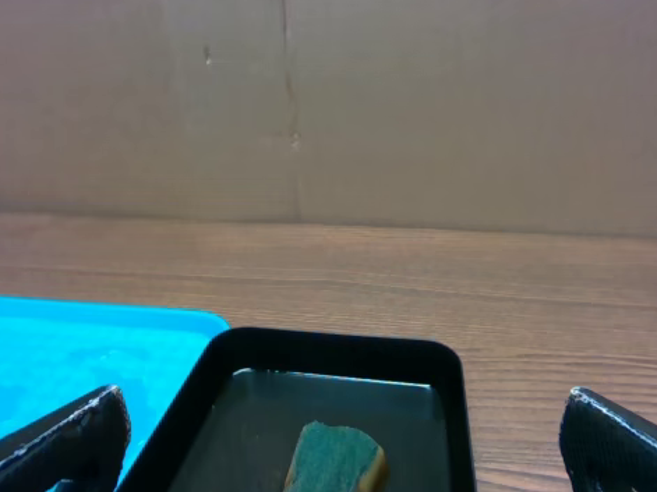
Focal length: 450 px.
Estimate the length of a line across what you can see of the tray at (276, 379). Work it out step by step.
Physical size ≈ 19.4 cm
Opposite edges: (168, 412), (466, 412)
Apparent size = 466 − 168 = 298 px
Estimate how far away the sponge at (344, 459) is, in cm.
26.2
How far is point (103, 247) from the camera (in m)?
0.604
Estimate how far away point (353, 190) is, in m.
0.621
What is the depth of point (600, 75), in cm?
51.7
